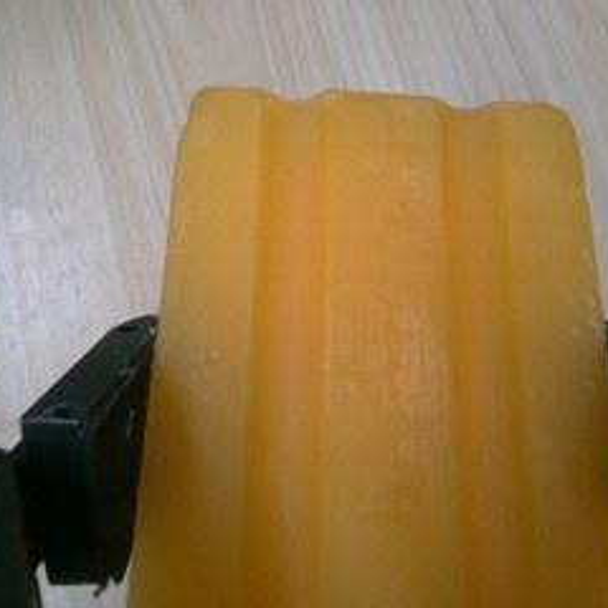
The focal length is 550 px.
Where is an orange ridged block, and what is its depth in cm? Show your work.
Position in the image: (383, 457)
Edge pixels: (158, 348), (604, 348)
Apparent size = 604 - 158 = 446 px
Real size ≈ 6.6 cm
Distance from the camera = focal length × real size / apparent size = 550 × 6.6 / 446 = 8.1 cm
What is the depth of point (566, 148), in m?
0.090
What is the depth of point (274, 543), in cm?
7.4
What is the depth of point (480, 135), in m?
0.091
